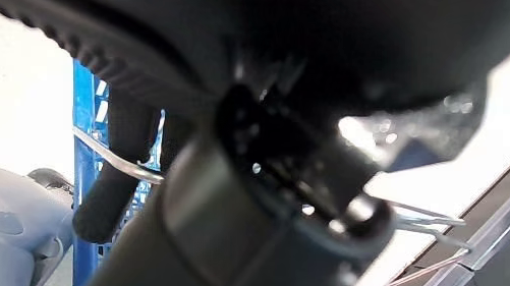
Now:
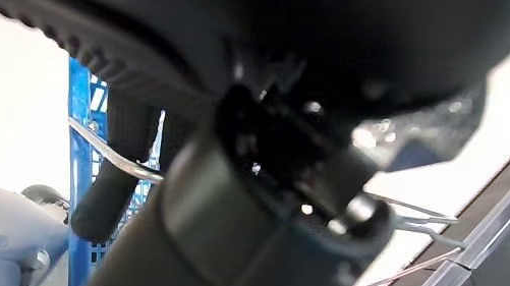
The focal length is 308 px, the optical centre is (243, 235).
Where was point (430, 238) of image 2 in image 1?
[432, 238]
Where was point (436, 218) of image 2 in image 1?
[439, 219]
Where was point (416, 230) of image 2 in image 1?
[418, 230]
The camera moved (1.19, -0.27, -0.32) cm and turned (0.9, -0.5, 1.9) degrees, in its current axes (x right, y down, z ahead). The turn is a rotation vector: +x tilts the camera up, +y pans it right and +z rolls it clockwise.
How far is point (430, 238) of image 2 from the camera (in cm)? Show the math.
Same point in image 1: (432, 238)
Lens distortion: small
With the camera's turn undone = (432, 238) rotated by (-0.9, 0.5, -1.9) degrees = (436, 237)
Disparity in x = 436 − 430 = 6 px, too small to triangulate
Estimated depth ≈ 67.0 cm
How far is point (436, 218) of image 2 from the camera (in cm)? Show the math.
Same point in image 1: (439, 219)
Lens distortion: small
With the camera's turn undone = (439, 219) rotated by (-0.9, 0.5, -1.9) degrees = (442, 217)
Disparity in x = 442 − 436 = 6 px, too small to triangulate
Estimated depth ≈ 68.0 cm
